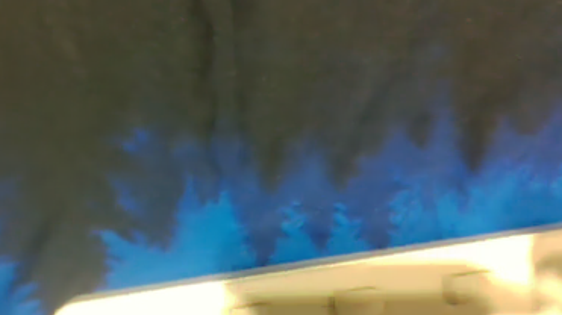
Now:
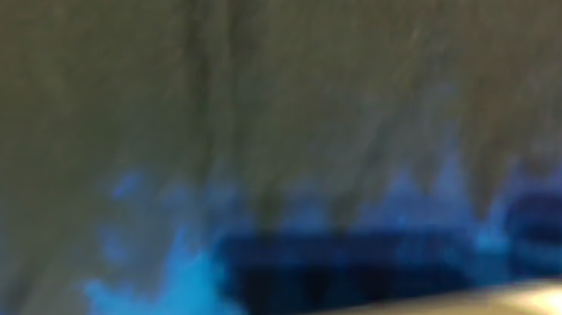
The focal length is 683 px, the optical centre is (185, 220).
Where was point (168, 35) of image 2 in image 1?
[179, 1]
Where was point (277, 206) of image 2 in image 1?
[280, 160]
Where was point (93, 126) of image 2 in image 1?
[108, 86]
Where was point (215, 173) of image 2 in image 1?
[222, 129]
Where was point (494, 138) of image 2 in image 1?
[485, 96]
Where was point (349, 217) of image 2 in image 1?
[347, 170]
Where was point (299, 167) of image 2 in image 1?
[300, 123]
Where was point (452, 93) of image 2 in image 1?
[444, 53]
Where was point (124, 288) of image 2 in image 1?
[136, 237]
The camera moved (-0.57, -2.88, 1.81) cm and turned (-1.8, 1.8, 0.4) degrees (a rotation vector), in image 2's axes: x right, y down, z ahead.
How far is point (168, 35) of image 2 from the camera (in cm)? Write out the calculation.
In image 1: (179, 1)
Lens distortion: small
Without the rotation = (179, 1) rotated by (1.8, -1.8, -0.4) degrees = (156, -23)
Parallax in y = -23 - 35 = -58 px
Pixels from centre = -23 - 220 = -243 px
Depth = (focal length * move down - pixels from centre * move ahead) / parallax = (683 * (-2.88) - (-243) * 1.81) / (-58) = (-1967.04 - (-439.83)) / (-58) = -1527.21 / (-58) = 26.3 cm
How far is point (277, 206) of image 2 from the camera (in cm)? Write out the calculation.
In image 1: (280, 160)
Lens distortion: small
Without the rotation = (280, 160) rotated by (1.8, -1.8, -0.4) degrees = (258, 138)
Parallax in y = 138 - 206 = -68 px
Pixels from centre = 138 - 220 = -82 px
Depth = (focal length * move down - pixels from centre * move ahead) / parallax = (683 * (-2.88) - (-82) * 1.81) / (-68) = (-1967.04 - (-148.42)) / (-68) = -1818.62 / (-68) = 26.7 cm
